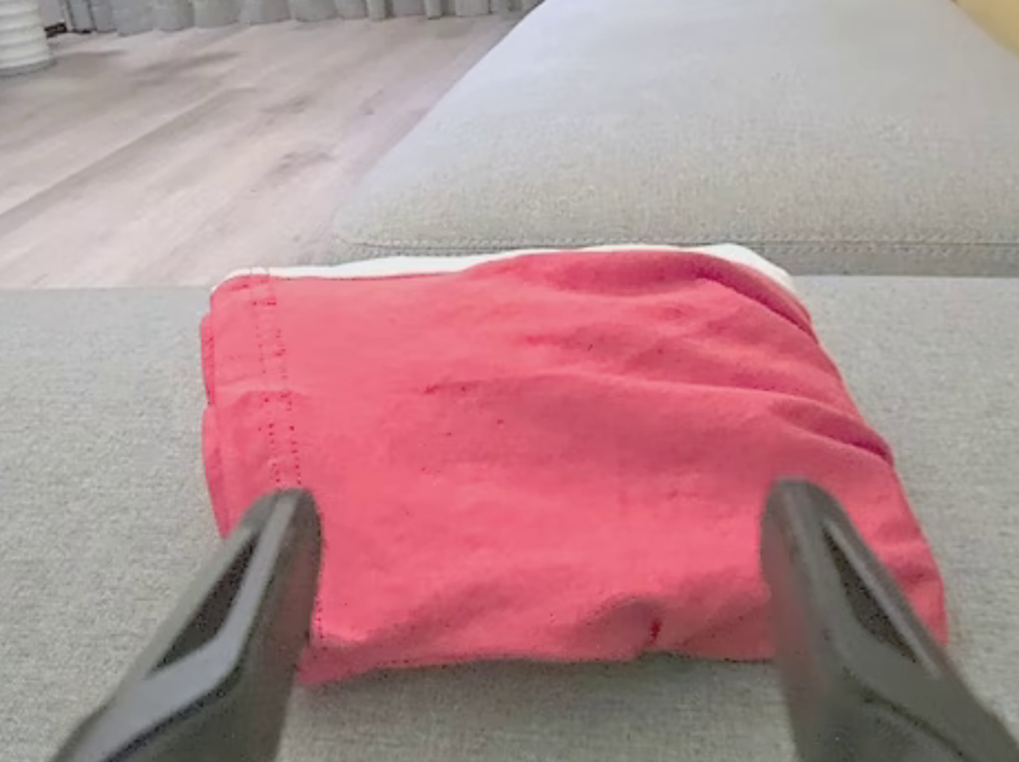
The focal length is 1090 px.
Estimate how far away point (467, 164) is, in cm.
74.3
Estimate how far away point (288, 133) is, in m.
2.354
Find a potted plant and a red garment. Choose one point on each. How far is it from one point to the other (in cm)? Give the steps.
Potted plant: at (7, 49), depth ~ 314.4 cm
Red garment: at (538, 414), depth ~ 26.0 cm
Offset in the image plane ~ 187.4 cm
Depth offset = 314.4 - 26.0 = 288.4 cm
Straight-line distance = sqrt(offset in the image plane**2 + depth offset**2) = sqrt(187.4**2 + 288.4**2) = 343.9 cm
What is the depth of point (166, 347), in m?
0.433
